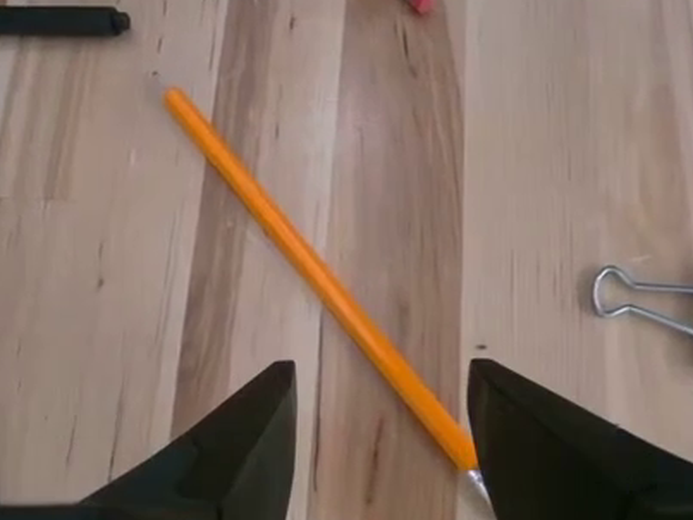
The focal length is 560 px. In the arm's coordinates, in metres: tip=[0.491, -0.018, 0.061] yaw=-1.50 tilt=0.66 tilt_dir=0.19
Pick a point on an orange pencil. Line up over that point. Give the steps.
Orange pencil: at (324, 288)
Spot straight below the gripper: (389, 406)
Error right in the image ≈ -0.020 m
Error up in the image ≈ 0.035 m
Image right, in the arm's axes = (cos(yaw), sin(yaw)) = (cos(-1.50), sin(-1.50)) = (0.071, -0.997)
Image up, in the arm's axes = (-sin(yaw), cos(yaw)) = (0.997, 0.071)
Move = error right × image right + error up × image up = -0.020 × (0.071, -0.997) + 0.035 × (0.997, 0.071) = (0.033, 0.022) m
Target = tip + move = (0.491, -0.018) + (0.033, 0.022) = (0.524, 0.004) m
Length of the move = √(0.033² + 0.022²) = 0.040 m
Lined up before moving (within 0.02 m)? 0.040 ≥ 0.02, so no
